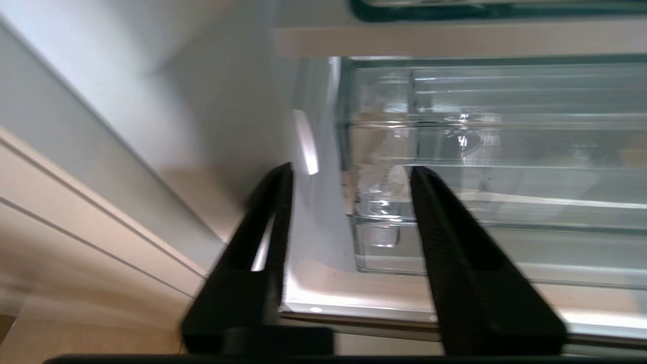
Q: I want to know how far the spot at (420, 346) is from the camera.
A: 229 mm
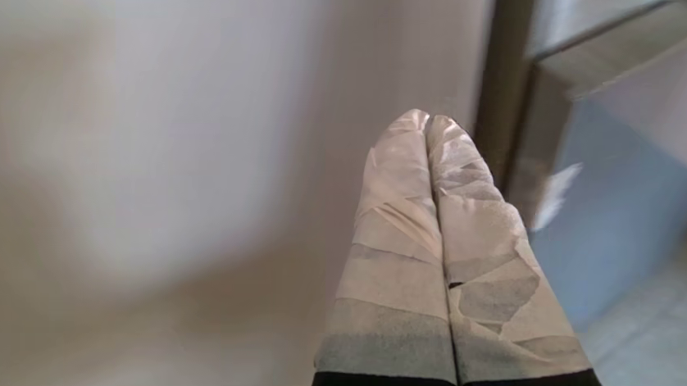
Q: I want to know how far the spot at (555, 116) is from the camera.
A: 464 mm
